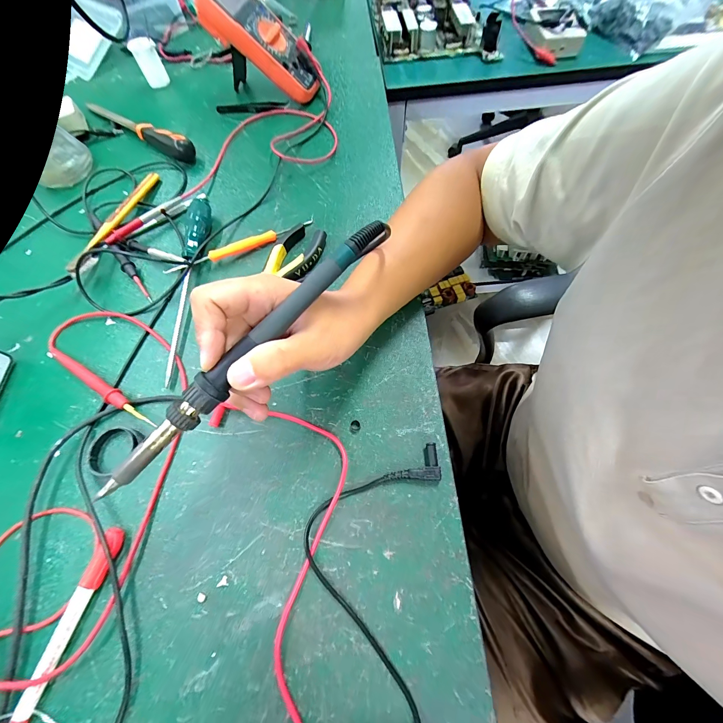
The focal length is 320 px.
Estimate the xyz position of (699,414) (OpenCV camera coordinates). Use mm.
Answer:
(207, 32, 195)

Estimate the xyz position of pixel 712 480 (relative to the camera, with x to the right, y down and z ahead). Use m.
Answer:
(0.207, 0.070, 0.187)

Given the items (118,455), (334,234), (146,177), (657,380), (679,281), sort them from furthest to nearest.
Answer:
(146,177), (334,234), (118,455), (657,380), (679,281)

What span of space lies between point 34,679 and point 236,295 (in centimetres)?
29.3

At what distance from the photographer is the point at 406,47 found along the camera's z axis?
526mm

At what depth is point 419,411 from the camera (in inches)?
11.37

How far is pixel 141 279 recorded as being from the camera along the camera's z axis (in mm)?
362

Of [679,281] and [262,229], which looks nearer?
[679,281]

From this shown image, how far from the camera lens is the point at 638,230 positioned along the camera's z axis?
0.668 ft

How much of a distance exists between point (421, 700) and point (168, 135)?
64.8 cm

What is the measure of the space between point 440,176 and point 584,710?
0.58m

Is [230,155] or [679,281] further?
[230,155]

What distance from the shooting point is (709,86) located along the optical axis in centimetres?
16.7

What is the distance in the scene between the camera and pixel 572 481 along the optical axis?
28.1cm

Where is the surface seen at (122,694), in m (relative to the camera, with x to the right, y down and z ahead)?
(-0.163, 0.227, 0.217)

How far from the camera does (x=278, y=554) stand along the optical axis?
0.809 feet

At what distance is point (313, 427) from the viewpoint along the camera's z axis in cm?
28.3

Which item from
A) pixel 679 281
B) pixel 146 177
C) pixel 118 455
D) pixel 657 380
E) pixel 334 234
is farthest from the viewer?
pixel 146 177

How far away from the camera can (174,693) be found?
0.22 meters

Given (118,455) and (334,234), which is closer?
(118,455)

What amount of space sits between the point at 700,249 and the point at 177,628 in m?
0.42

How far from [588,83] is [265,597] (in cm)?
82.5

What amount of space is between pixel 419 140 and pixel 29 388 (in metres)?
1.73
